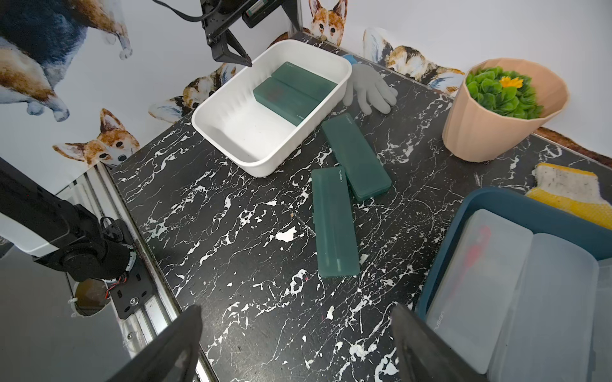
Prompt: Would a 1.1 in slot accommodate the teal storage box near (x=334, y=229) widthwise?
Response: nope

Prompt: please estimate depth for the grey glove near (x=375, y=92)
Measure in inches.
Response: Its depth is about 20.2 in.

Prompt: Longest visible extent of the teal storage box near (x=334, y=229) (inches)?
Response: My estimate is 7.6 in.

